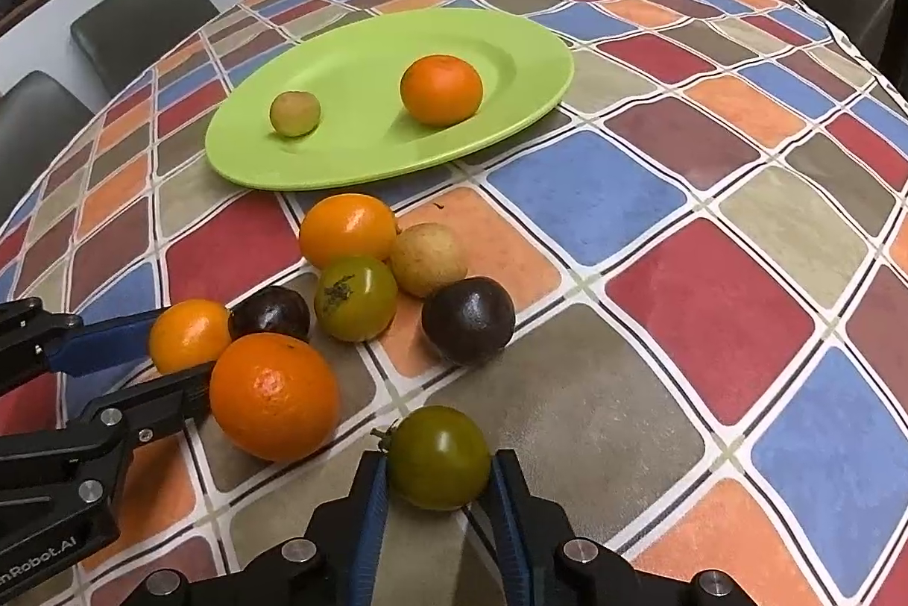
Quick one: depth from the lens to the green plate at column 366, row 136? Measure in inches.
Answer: Roughly 8.7 in
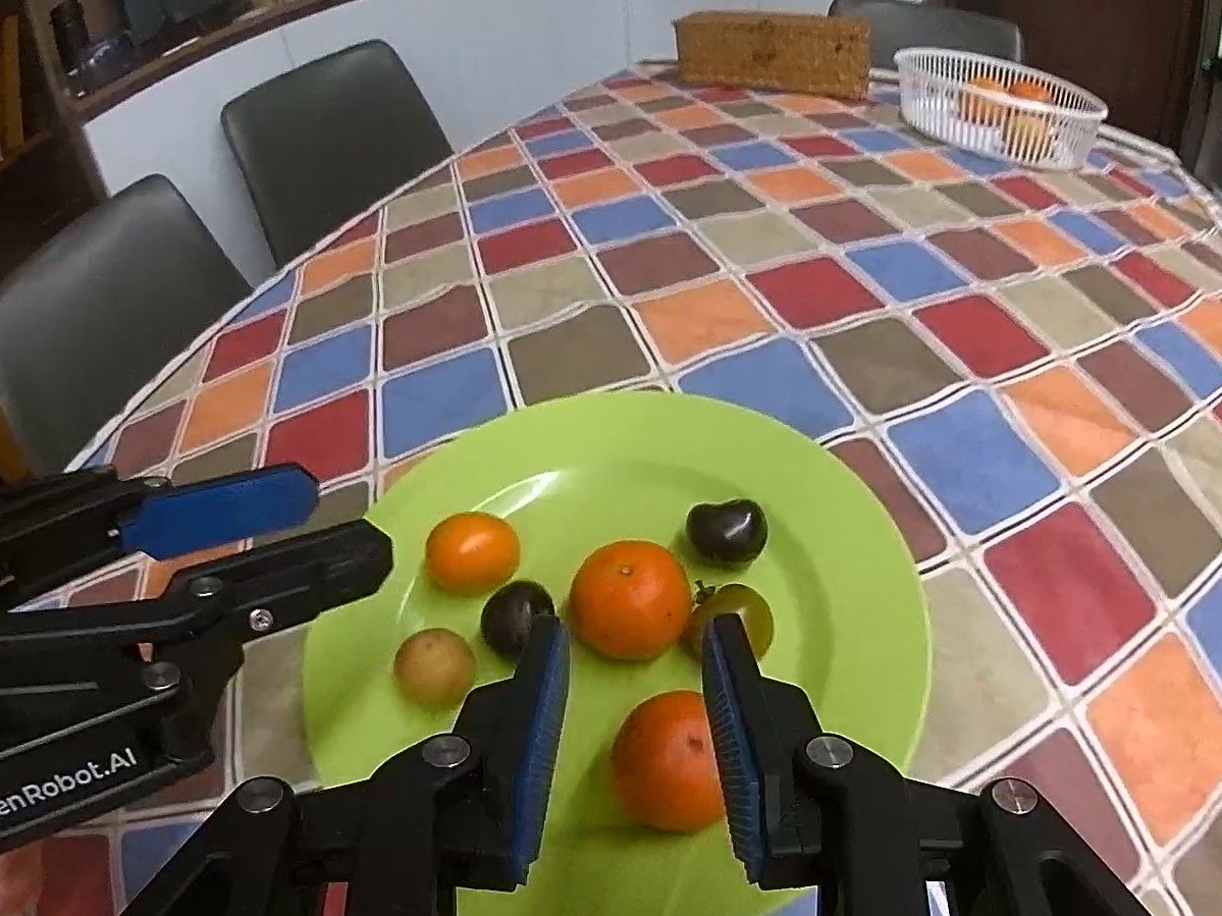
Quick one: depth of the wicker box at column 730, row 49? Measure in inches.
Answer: Roughly 26.8 in
